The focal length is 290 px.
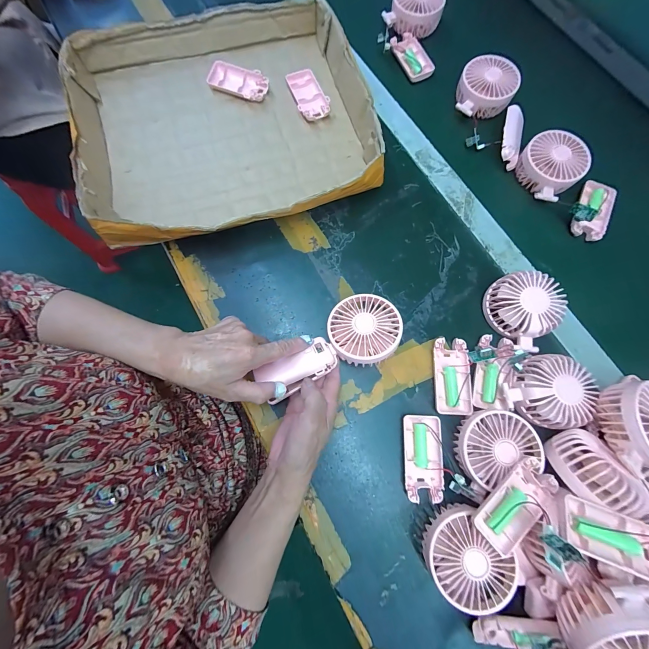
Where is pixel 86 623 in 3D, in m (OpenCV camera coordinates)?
(-0.141, 0.177, 0.169)

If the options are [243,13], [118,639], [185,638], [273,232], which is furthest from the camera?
[243,13]

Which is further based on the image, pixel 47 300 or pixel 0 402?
pixel 47 300

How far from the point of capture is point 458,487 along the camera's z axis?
0.320 metres

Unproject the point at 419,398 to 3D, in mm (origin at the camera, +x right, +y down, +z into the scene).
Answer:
(121, 94, 364)

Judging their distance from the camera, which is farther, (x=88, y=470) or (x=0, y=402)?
(x=88, y=470)

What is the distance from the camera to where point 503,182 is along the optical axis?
0.461 meters

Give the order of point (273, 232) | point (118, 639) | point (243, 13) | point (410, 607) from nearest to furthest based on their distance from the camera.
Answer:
point (118, 639), point (410, 607), point (273, 232), point (243, 13)

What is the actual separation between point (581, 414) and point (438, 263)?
0.808 ft

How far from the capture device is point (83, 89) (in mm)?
443

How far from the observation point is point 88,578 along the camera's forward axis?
17.8 cm

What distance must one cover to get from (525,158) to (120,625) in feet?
2.172

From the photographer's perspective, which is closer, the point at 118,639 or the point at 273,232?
the point at 118,639

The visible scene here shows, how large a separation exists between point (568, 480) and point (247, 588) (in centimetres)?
33.2

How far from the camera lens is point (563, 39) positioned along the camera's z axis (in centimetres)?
55.2

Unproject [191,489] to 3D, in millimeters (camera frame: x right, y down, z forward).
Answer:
(-123, 153, 266)

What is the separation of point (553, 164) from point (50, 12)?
942mm

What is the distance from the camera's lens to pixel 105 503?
0.655ft

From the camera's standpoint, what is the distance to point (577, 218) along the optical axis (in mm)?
407

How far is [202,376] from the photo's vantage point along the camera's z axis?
27.5 centimetres

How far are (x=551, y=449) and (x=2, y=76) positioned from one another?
1.201 m

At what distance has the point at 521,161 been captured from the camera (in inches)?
17.18

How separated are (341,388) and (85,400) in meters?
0.254
